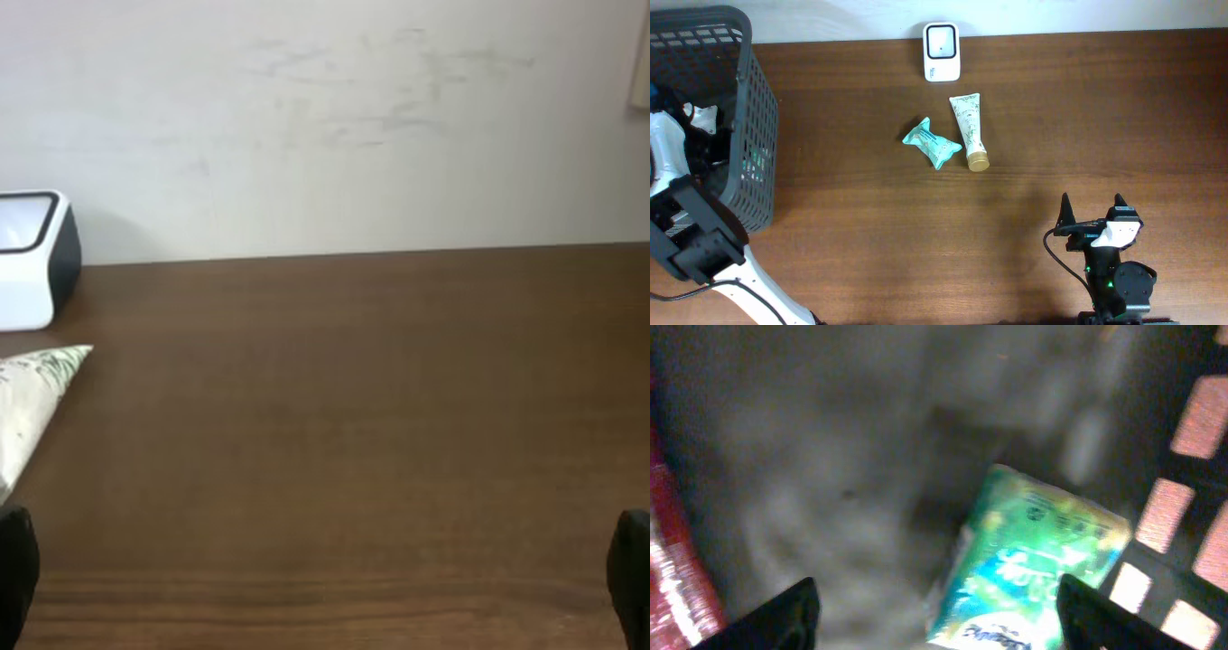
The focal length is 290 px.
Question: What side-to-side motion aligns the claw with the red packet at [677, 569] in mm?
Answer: left 96 millimetres

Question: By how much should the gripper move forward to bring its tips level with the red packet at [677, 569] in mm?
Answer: ~12 millimetres

